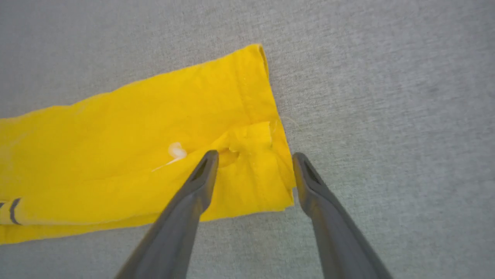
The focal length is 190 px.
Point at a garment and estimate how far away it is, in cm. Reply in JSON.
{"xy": [90, 180], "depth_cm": 13.4}
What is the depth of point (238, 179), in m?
0.111
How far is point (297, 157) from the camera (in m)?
0.097
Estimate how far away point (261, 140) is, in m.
0.099
